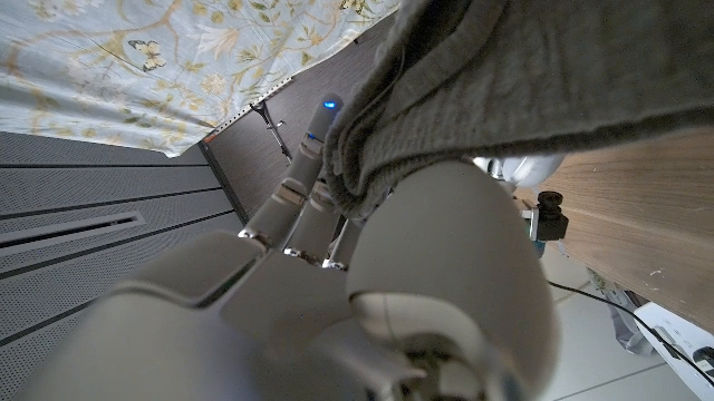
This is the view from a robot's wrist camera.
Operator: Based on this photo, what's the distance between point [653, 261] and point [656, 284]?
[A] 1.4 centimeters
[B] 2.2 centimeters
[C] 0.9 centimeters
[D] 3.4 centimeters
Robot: D
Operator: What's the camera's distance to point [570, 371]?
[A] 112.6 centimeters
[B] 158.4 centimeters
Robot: A
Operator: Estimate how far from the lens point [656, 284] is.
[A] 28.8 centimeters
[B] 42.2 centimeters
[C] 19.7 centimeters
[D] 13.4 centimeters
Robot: A
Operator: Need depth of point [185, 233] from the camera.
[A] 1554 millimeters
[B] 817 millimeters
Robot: A
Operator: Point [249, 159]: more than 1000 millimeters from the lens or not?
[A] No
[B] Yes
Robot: B
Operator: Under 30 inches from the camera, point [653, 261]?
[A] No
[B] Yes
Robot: B
